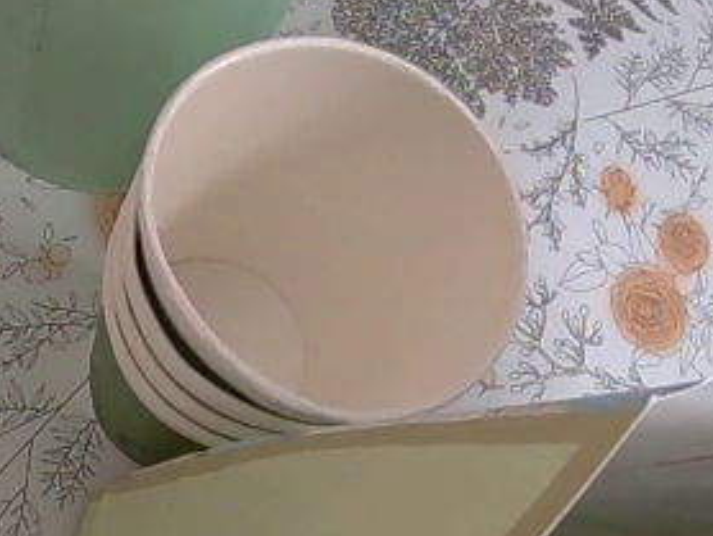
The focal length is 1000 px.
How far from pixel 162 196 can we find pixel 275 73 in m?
0.041

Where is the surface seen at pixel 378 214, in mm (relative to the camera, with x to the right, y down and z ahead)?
(5, -13, 267)

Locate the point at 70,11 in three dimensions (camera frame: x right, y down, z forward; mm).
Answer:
(-77, -68, 270)

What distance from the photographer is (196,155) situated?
24.2 centimetres

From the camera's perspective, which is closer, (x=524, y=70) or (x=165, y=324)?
(x=165, y=324)

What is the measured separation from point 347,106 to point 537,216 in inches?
8.39

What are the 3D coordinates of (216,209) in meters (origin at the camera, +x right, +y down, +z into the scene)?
(-0.039, -0.016, 0.281)

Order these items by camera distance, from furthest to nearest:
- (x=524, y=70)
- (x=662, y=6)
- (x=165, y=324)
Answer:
(x=662, y=6) → (x=524, y=70) → (x=165, y=324)

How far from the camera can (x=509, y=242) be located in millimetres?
233

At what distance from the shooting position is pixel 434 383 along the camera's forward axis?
231 mm

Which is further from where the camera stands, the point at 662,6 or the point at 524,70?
the point at 662,6

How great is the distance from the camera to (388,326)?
0.883ft

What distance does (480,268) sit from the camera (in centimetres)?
23.8

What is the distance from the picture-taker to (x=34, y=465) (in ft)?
1.051

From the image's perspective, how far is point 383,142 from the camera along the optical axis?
251 mm

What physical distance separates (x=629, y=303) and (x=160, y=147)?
29.2 cm

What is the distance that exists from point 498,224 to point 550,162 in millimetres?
228

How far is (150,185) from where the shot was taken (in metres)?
0.200

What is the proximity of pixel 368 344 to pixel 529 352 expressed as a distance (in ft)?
0.504

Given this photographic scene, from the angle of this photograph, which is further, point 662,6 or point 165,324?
point 662,6

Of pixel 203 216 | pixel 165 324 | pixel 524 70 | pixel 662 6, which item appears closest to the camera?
pixel 165 324

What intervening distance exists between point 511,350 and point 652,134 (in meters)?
0.139

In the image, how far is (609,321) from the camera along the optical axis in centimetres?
43.8
